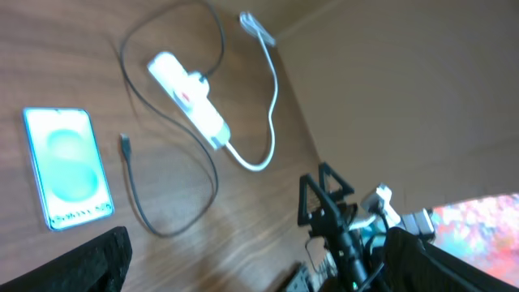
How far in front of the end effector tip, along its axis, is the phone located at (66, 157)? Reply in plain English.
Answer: Still 207mm.
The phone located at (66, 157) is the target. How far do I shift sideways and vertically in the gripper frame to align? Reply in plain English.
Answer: The gripper should go 235mm left and 79mm down.
